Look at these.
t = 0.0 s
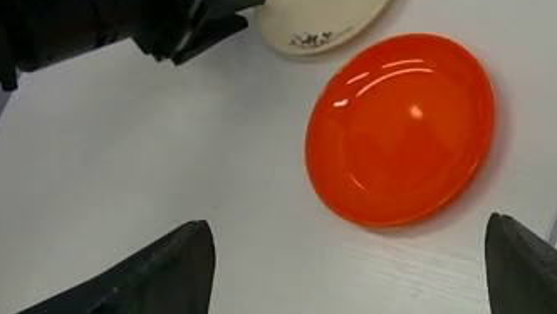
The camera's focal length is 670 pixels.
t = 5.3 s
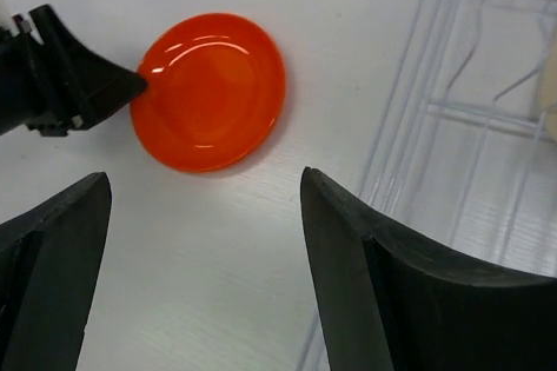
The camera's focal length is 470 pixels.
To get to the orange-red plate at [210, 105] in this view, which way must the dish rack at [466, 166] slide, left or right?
left
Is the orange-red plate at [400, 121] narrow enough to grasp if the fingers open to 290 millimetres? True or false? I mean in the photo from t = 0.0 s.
true
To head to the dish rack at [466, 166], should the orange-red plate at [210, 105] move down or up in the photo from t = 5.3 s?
down
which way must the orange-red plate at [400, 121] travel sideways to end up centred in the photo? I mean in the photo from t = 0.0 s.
left
